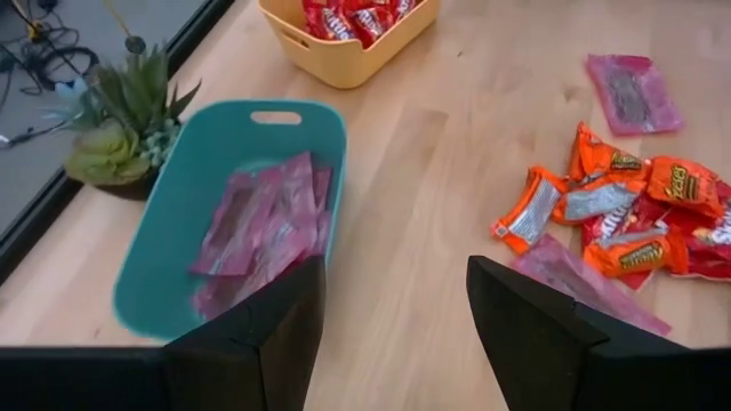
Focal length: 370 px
Question: Quick one, camera's view: which side of the pink packet at (641, 112) is closer to the gripper, right or left?
Answer: left

Question: Would pushing the red pack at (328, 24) to the left, as seen from the camera, move it toward the orange candy packet at (623, 255)?
Answer: no

Question: Trimming the picture from its left side, which would disappear sooner: the red pack or the pink packet at (641, 112)?
Answer: the red pack

